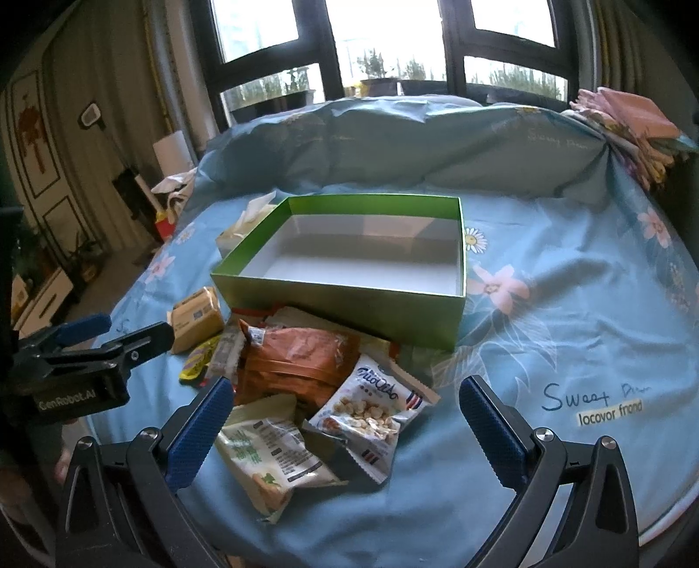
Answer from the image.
What is the depth value of point [152, 235] in cm? A rough figure will do. Digits only. Answer: 119
Which has the lower depth value, point [542, 355] or point [286, 95]? Answer: point [542, 355]
Compute the depth of point [226, 277] in camera coordinates. I need it in cm. A rough figure will do. Digits only. Answer: 27
